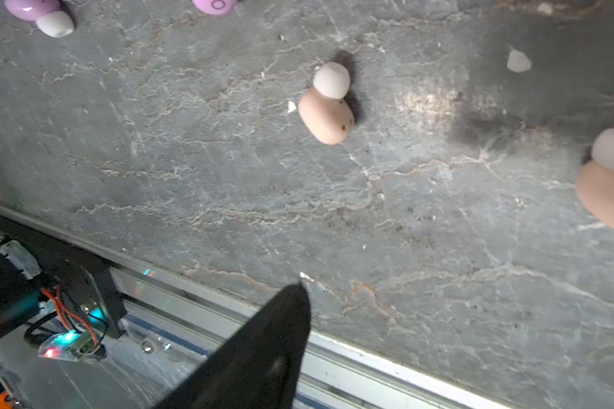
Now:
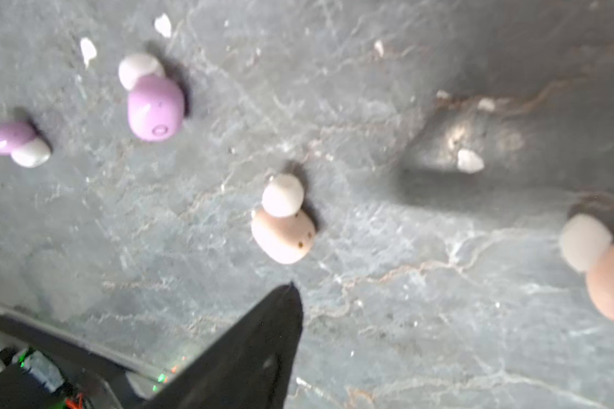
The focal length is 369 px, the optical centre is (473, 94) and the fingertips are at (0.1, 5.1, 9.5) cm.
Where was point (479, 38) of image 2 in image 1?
out of view
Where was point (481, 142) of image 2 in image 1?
[532, 44]
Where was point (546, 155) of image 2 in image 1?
[589, 60]
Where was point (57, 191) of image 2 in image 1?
[72, 70]
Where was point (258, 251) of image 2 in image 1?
[287, 142]
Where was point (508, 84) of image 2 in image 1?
out of view
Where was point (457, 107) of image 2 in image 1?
[518, 9]
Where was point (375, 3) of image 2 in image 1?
out of view
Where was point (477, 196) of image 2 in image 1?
[518, 95]
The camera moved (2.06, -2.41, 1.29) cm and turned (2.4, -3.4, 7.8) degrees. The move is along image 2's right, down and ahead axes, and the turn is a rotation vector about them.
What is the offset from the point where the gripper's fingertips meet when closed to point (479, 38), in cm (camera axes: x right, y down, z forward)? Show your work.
Same point in image 1: out of view, so can't triangulate
Estimated depth ≈ 8.7 cm
Right of the camera = (x − centre x) × depth / focal length = (479 − 473) × 8.7 / 369 = 0.1 cm
Down from the camera = (y − centre y) × depth / focal length = (38 − 94) × 8.7 / 369 = -1.3 cm
From the fingertips = (right, down, depth) − fingertips = (0.1, -1.3, 8.7) − (0.1, 5.1, 9.5) = (0.0, -6.4, -0.8) cm
Would closing now pinch that exact spot? no
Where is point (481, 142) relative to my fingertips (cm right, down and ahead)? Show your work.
Same point in image 1: (532, 44)
Lens distortion: small
With the camera's turn undone = (532, 44) rotated by (-2.4, 3.4, -7.8) degrees = (548, 50)
Disparity in y = 50 − 142 = -92 px
Pixels from centre = 50 − 94 = -44 px
Depth = (focal length × move down − pixels from centre × move ahead) / disparity = (369 × (-2.41) − (-44) × 1.29) / (-92) = (-889.29 − (-56.76)) / (-92) = -832.53 / (-92) = 9.0 cm
Right of the camera = (x − centre x) × depth / focal length = (481 − 473) × 9.0 / 369 = 0.2 cm
Down from the camera = (y − centre y) × depth / focal length = (142 − 94) × 9.0 / 369 = 1.2 cm
From the fingertips = (right, down, depth) − fingertips = (0.2, 1.2, 9.0) − (0.1, 5.1, 9.5) = (0.1, -3.9, -0.5) cm
Would closing now pinch that exact spot? no
